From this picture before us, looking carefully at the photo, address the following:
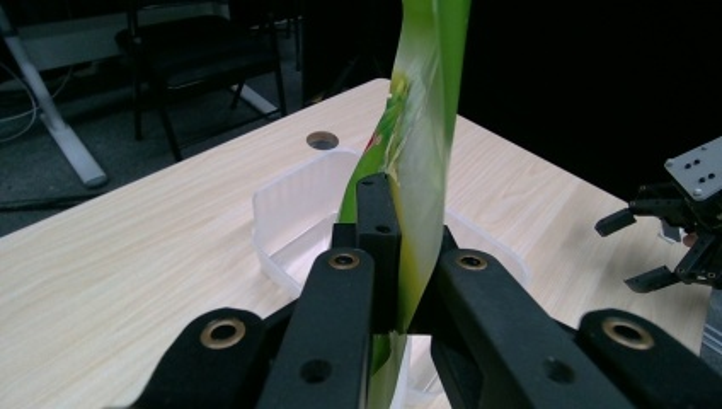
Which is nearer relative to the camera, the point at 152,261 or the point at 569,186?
the point at 152,261

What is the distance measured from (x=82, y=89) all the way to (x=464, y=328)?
7.031 feet

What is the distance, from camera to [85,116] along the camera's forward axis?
5.071 feet

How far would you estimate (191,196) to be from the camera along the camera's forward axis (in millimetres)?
458

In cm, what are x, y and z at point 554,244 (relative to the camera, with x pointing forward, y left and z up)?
(47.5, -24.9, -5.1)

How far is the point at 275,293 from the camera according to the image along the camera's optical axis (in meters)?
0.377

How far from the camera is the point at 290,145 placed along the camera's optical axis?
1.818 ft

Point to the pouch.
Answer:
[418,154]

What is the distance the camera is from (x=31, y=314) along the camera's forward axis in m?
0.333

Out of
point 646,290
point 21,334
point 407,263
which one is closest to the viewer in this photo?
point 407,263

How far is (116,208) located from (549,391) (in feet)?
1.617

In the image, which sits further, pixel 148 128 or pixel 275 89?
pixel 275 89

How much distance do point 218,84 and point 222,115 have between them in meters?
0.540

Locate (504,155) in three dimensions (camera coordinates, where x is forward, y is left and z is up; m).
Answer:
(0.600, -0.234, 0.080)

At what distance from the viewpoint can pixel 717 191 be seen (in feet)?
1.063

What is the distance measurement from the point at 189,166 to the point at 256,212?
198 mm

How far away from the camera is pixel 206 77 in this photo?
1.124 metres

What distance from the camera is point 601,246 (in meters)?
0.483

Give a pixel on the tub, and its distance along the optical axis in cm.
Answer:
[290,218], 41.0 cm
